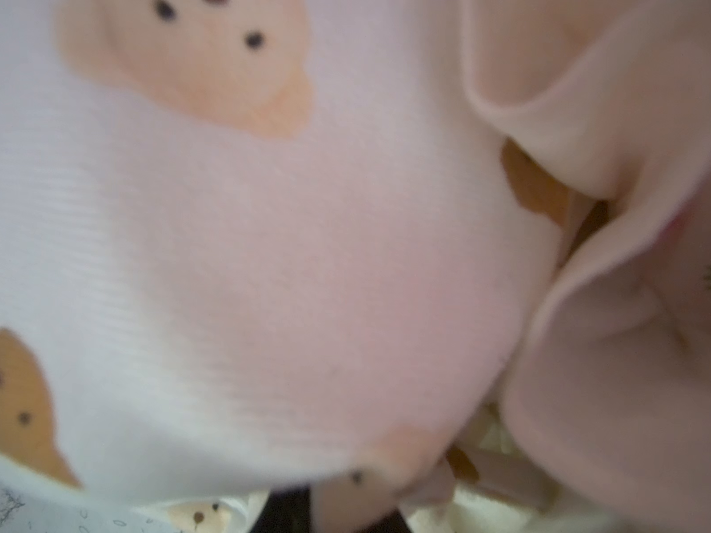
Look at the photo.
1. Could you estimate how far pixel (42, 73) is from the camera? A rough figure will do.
about 2 in
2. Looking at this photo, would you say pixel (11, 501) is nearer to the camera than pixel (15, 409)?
no
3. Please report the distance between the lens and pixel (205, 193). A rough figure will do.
about 2 in
